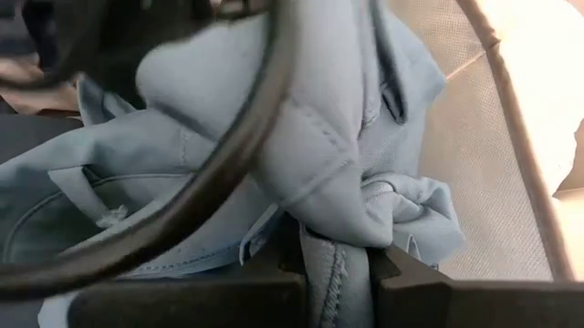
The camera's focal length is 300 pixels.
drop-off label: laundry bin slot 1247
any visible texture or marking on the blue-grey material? stitched seams and wrinkles
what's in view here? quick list bunched fabric garment, black gripper jaws, blurry dark cable, tan padded surface
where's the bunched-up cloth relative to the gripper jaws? Part of it is pinched between the two jaws at the bottom of the view.
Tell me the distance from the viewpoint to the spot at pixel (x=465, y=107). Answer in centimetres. 18.8 centimeters
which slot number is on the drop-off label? The drop-off label says slot 1247.
